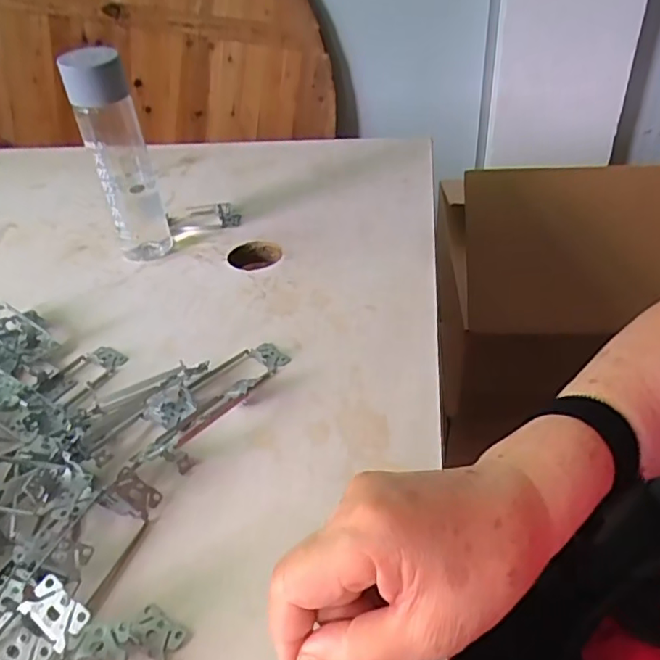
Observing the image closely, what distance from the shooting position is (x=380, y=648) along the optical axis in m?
0.234

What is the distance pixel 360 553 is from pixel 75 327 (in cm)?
40.5

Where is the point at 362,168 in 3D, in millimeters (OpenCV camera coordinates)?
(44, -220, 778)

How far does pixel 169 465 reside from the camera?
39.3 centimetres

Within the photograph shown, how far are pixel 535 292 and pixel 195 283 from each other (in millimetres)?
827

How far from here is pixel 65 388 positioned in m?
0.468

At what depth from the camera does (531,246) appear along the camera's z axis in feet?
3.654

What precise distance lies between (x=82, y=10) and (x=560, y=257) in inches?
47.56

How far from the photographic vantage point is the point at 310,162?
31.14 inches

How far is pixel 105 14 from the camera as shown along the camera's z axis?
4.380ft

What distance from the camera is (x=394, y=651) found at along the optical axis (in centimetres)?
23.3

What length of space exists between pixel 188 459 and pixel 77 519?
3.03 inches

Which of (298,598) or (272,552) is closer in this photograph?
(298,598)

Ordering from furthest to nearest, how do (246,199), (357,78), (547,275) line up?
(357,78) → (547,275) → (246,199)

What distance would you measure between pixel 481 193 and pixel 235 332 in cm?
67.8

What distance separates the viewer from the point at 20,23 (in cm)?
133.0

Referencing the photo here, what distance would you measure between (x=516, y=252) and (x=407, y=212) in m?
0.550

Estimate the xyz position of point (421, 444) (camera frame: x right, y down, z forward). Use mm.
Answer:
(63, 78, 393)

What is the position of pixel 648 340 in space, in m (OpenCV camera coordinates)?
(0.187, 0.006, 0.336)

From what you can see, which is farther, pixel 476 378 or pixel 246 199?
pixel 476 378

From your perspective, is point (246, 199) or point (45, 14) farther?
point (45, 14)

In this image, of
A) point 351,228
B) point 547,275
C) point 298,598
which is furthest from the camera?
point 547,275

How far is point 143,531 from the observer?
0.359 meters
